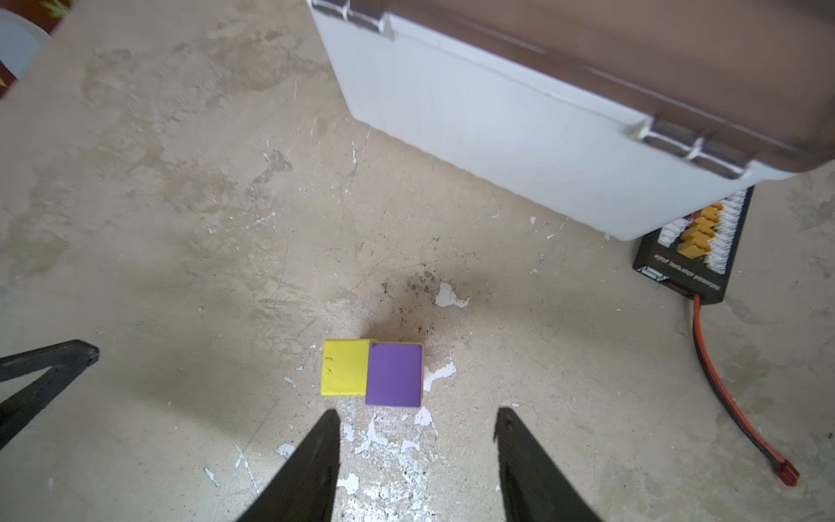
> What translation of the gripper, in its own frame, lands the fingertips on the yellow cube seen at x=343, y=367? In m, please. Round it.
left: 0.04 meters, down: 0.04 meters and forward: 0.06 meters
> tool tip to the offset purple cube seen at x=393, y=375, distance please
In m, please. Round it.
0.06 meters
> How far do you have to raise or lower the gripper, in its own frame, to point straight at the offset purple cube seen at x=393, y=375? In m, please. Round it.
down: 0.03 meters
